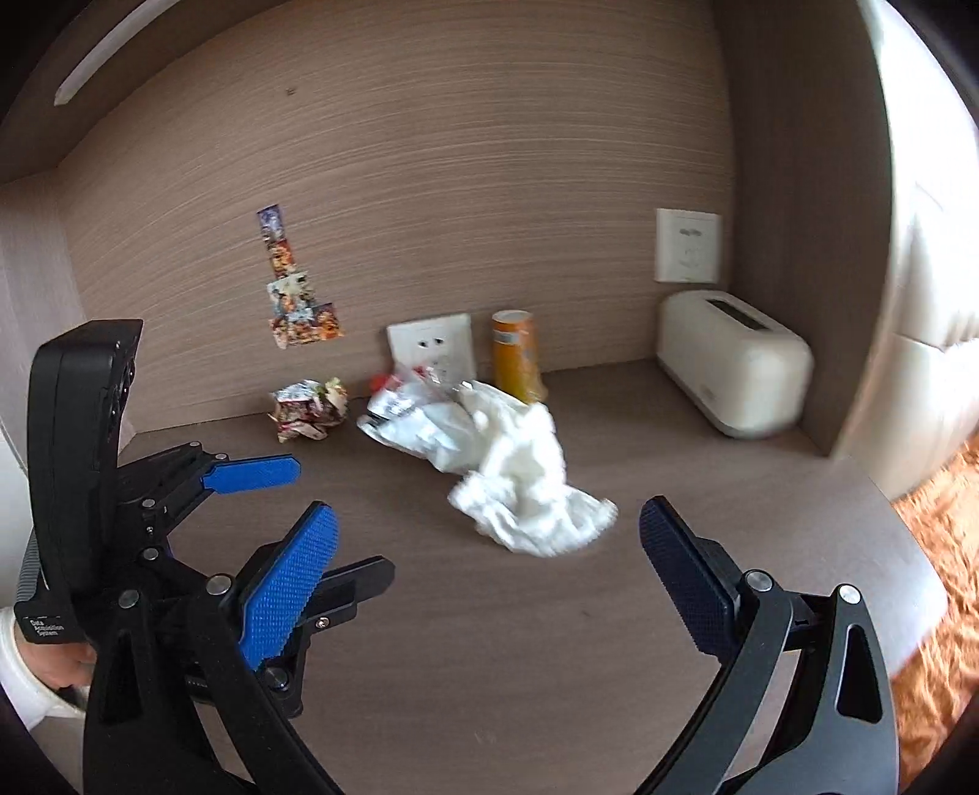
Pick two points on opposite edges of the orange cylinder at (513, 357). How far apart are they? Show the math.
Real size ≈ 4.6 cm
Edge pixels: (492, 361), (537, 353)
Size in the image = sqrt((537 - 492)^2 + (361 - 353)^2) = 46 px
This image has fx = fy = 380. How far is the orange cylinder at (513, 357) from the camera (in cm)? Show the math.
Depth = focal length * real size / size in the image = 380 * 4.6 / 46 = 38.0 cm
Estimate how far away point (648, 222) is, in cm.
34.7
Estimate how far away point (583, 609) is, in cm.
19.7
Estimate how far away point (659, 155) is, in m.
0.305
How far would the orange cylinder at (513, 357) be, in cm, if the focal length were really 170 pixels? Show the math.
Depth = focal length * real size / size in the image = 170 * 4.6 / 46 = 17.0 cm
